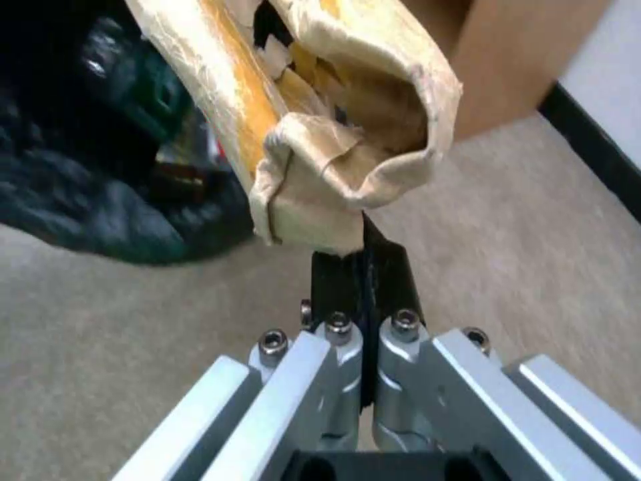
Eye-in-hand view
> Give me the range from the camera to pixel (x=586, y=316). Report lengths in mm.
Somewhere near 472 mm.
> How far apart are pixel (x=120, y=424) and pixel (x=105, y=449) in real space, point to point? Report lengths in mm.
It's about 19 mm.
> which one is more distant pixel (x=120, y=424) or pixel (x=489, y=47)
Pixel (x=489, y=47) sits farther back.
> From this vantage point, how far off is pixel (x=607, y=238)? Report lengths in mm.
Approximately 550 mm.
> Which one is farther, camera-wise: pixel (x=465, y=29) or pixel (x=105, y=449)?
Pixel (x=465, y=29), by depth.
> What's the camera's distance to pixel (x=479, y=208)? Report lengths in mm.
Approximately 530 mm.
